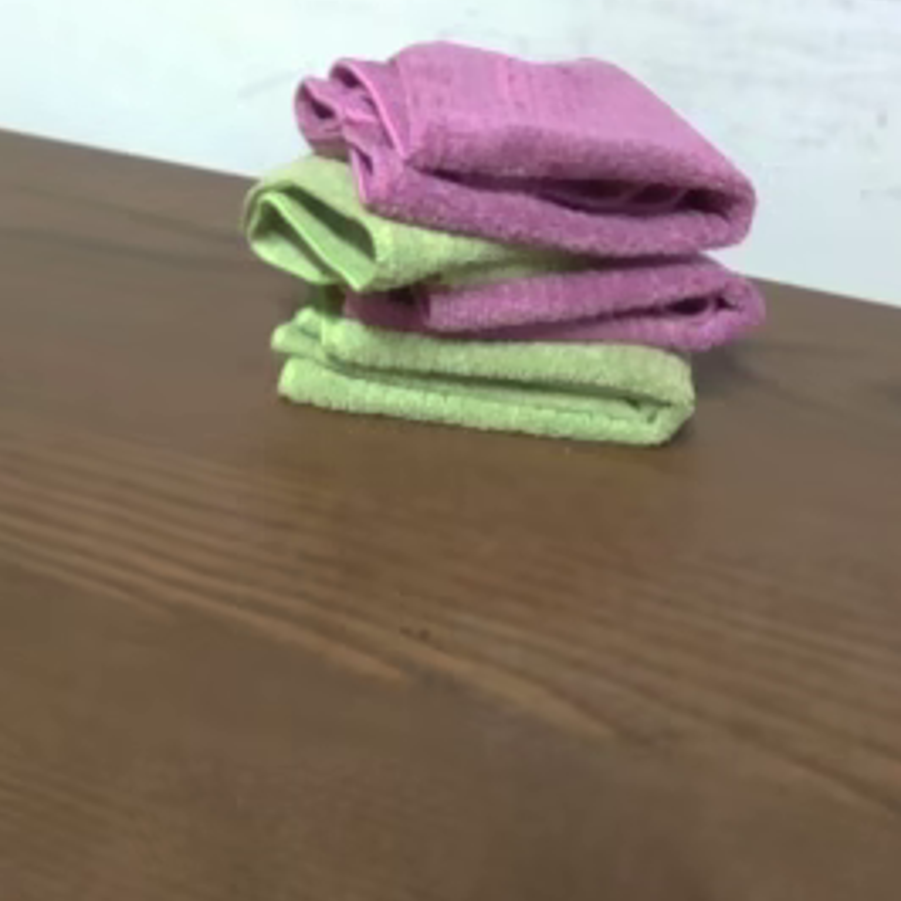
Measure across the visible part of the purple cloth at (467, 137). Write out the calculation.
True span ≈ 16.7 cm
Opposite edges: (297, 110), (749, 183)
Span in the image = √((749 − 297)² + (183 − 110)²) = 458 px
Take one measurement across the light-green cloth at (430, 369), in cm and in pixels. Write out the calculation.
True span ≈ 16.2 cm
Opposite edges: (275, 346), (691, 408)
Span in the image = √((691 − 275)² + (408 − 346)²) = 421 px
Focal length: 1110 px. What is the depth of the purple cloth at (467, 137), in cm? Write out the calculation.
Depth = focal length × true span / span in the image = 1110 × 16.7 / 458 = 40.5 cm
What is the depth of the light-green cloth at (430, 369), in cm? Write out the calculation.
Depth = focal length × true span / span in the image = 1110 × 16.2 / 421 = 42.7 cm
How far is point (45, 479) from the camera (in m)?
0.386
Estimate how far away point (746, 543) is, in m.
0.391
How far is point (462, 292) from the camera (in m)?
0.394
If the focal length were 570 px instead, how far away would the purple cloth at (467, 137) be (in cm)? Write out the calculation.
Depth = focal length × true span / span in the image = 570 × 16.7 / 458 = 20.8 cm
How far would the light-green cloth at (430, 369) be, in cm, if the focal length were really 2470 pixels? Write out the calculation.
Depth = focal length × true span / span in the image = 2470 × 16.2 / 421 = 95.0 cm
